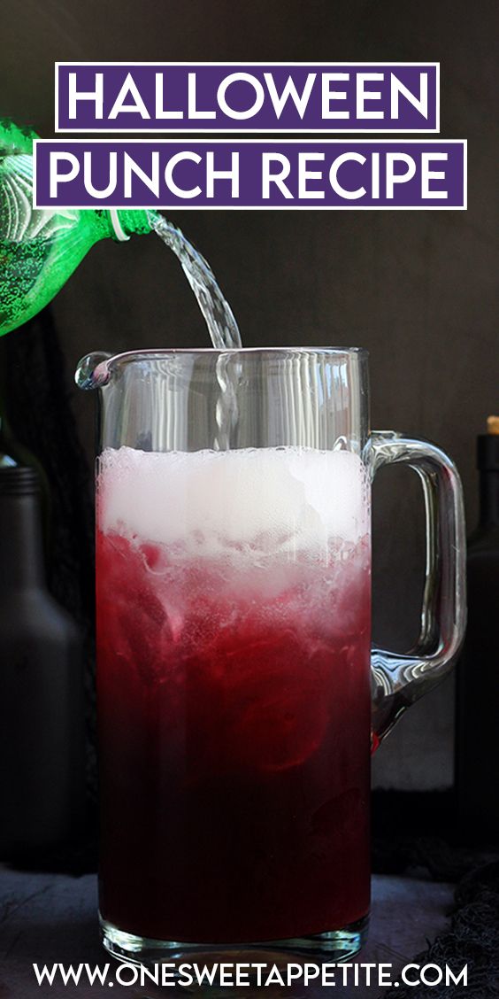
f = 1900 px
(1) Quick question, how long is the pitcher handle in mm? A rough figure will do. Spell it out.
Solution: one hundred thirty-four millimetres
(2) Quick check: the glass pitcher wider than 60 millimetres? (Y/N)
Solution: Y
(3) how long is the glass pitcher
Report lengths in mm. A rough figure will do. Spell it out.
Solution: two hundred forty-five millimetres
